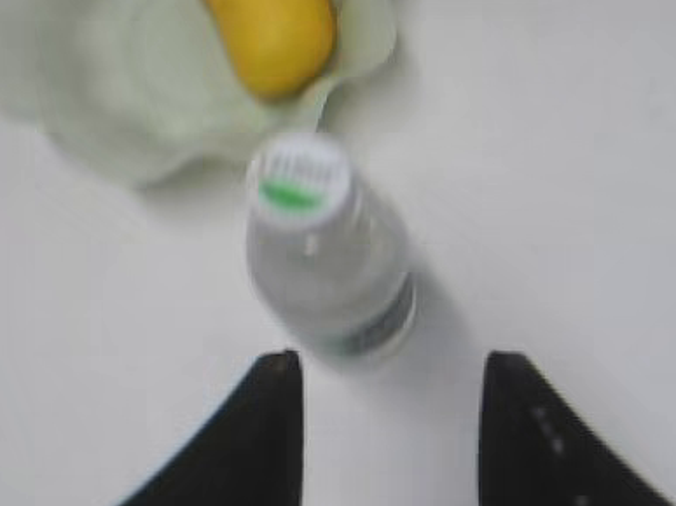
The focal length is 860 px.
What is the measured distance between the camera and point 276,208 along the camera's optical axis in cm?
24.3

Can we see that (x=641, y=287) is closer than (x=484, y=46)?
Yes

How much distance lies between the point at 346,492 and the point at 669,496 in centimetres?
13.5

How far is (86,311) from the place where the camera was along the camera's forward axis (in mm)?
417

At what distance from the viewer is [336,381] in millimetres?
394

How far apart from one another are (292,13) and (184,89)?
80mm

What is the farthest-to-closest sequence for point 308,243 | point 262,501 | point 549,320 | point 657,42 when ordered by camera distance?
1. point 657,42
2. point 549,320
3. point 308,243
4. point 262,501

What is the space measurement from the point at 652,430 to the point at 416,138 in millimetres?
173

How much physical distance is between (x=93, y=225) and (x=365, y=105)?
149 mm

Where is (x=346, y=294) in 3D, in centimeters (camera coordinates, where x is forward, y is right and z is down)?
(28.7, 0.3, 1.4)

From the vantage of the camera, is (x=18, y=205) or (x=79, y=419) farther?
(x=18, y=205)

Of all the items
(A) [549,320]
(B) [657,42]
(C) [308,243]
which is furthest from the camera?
(B) [657,42]

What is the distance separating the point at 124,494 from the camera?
38.8 cm

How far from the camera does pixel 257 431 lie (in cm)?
9.6

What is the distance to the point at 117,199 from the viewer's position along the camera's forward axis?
434mm

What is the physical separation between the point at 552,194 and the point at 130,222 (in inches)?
8.18

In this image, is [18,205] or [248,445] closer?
[248,445]

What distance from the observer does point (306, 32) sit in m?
0.405

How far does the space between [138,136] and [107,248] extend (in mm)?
58

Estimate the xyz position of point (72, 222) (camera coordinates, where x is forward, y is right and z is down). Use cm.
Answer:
(43.3, -13.1, -1.6)

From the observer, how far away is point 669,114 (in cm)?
41.9

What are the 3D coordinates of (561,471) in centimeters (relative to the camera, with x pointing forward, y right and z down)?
(8.7, 2.2, 2.2)

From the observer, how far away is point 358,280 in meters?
0.284
